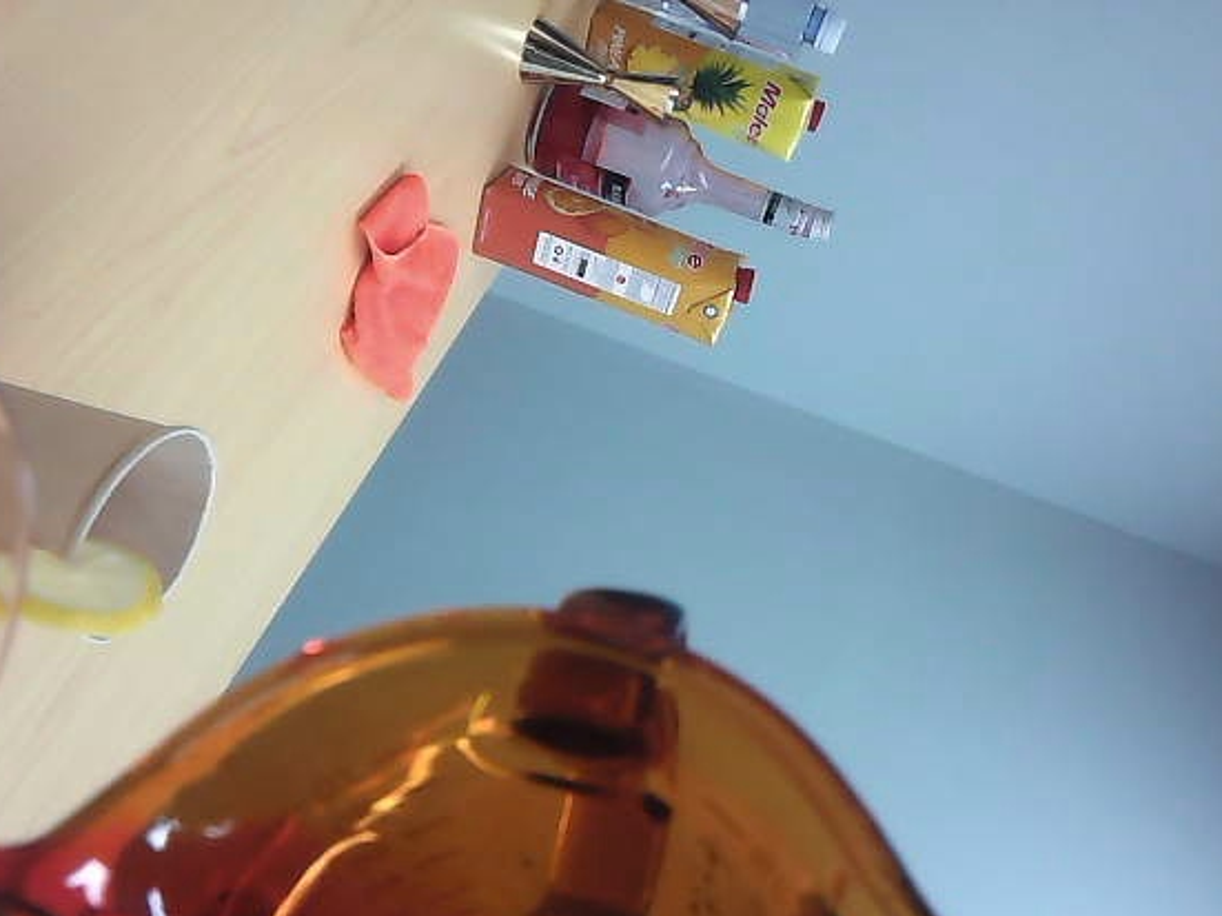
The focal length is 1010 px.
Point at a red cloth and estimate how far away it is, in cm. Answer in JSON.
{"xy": [409, 271], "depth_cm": 68.3}
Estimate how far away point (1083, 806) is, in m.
2.010
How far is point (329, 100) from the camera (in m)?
0.544
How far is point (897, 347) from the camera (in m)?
2.372
